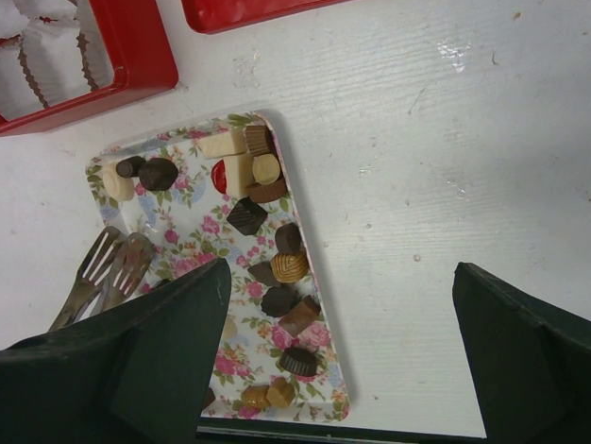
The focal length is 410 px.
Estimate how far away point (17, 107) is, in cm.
39.9
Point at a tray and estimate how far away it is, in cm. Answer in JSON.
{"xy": [177, 216], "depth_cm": 39.0}
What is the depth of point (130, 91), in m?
0.316
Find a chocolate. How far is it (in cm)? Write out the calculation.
Position in the image: (247, 214)
Edges: (233, 207), (259, 226)
Size in pixels = √((259 - 233)² + (226 - 207)²) = 32 px
Physical size ≈ 2.7 cm
Depth = focal length × physical size / size in pixels = 410 × 2.7 / 32 = 34.6 cm
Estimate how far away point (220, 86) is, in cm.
34.0
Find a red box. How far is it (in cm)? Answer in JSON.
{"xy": [126, 8], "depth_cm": 30.2}
